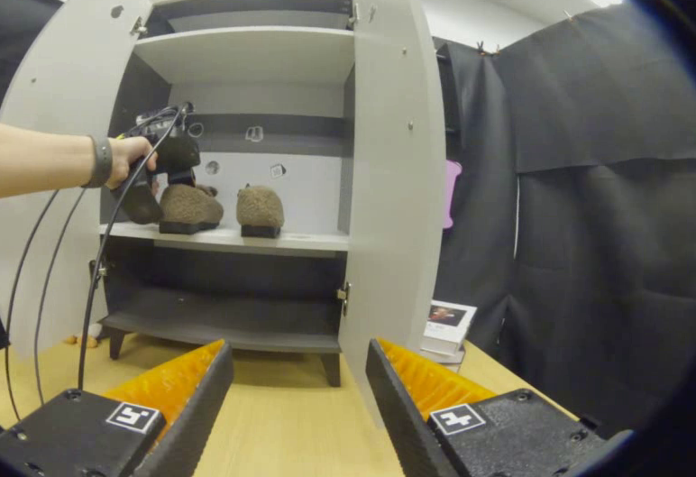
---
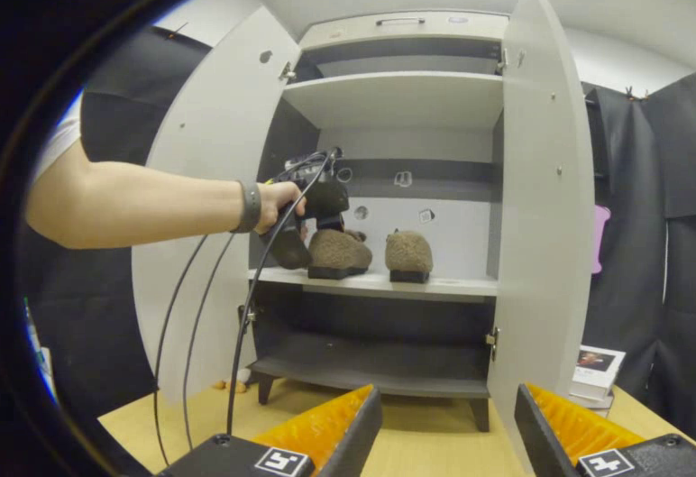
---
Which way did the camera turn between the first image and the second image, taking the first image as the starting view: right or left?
Left.

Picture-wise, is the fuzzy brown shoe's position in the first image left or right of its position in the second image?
Left.

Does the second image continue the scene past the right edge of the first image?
No.

